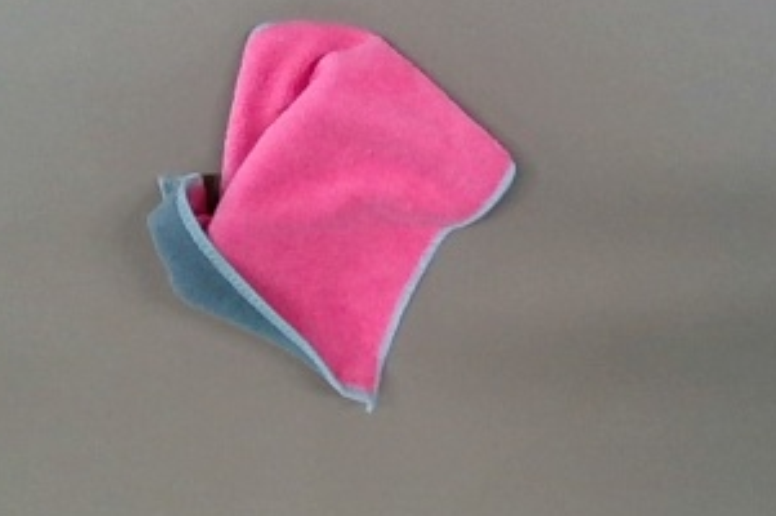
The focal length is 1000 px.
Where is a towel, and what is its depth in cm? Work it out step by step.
Location: (351, 163)
Endpoints: (245, 328), (409, 60)
Size in the image = √((409 − 245)² + (328 − 60)²) = 314 px
Physical size ≈ 16.8 cm
Depth = focal length × physical size / size in the image = 1000 × 16.8 / 314 = 53.5 cm
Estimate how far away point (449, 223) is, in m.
0.548
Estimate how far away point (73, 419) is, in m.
0.587
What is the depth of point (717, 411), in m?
0.579
